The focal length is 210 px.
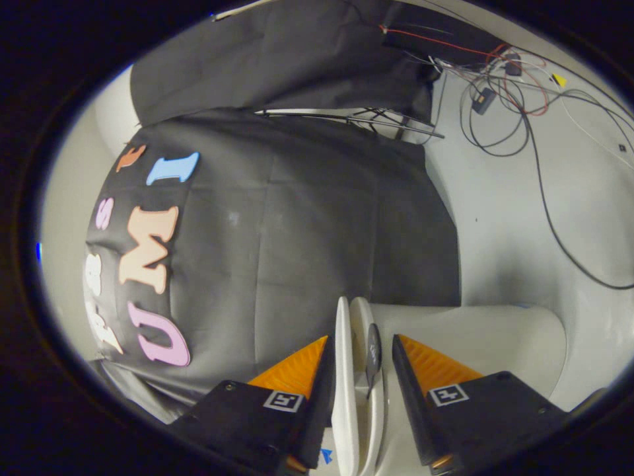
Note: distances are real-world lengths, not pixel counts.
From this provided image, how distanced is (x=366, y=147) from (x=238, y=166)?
16.07 inches

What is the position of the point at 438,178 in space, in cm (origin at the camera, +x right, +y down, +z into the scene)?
(36.9, -22.3, 56.5)

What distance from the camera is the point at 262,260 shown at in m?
0.529

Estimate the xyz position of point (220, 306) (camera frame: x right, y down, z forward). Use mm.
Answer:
(-277, 208, 518)

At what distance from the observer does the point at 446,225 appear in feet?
1.635

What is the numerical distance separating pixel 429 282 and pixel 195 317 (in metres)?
0.680

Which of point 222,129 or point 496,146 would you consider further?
point 222,129

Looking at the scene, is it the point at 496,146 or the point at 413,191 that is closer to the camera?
the point at 496,146

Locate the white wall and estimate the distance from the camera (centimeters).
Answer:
(504, 218), 27.9 centimeters

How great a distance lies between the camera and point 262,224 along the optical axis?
1.798 feet

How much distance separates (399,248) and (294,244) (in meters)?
0.267

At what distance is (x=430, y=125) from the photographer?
0.568m

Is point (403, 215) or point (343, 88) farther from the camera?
point (343, 88)

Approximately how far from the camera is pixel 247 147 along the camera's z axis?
607mm

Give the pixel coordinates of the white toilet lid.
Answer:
(343, 370)

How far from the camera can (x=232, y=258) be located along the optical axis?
0.539 metres

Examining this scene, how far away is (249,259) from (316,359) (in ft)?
1.537

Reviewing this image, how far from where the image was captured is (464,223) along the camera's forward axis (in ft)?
1.406

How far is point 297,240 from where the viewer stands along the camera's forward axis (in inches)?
20.85
